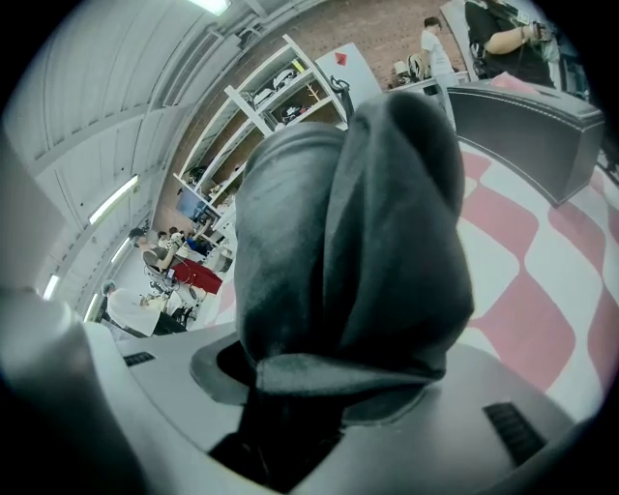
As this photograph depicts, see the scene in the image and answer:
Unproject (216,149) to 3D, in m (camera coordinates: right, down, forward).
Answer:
(-1.985, -2.069, 2.491)

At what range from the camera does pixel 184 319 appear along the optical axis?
8.529ft

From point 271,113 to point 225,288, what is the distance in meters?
2.897

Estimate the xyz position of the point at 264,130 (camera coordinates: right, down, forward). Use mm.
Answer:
(-630, -1639, 1707)

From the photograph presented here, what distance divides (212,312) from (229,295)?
8.0 cm

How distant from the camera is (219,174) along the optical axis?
2.951 m

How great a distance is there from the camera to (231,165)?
9.152 feet

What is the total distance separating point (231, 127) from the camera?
2.163m

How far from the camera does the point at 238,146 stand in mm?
2456

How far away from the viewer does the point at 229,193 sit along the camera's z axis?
122.02 inches

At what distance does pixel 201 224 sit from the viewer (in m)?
3.719

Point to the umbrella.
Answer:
(358,223)

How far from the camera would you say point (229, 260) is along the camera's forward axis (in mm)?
2827
